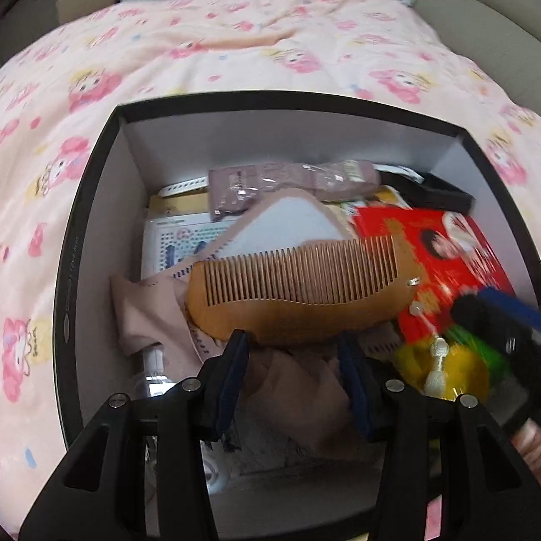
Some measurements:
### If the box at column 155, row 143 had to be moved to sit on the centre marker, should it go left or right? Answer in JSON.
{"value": "right"}

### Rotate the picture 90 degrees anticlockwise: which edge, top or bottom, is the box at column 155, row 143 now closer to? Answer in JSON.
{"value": "bottom"}

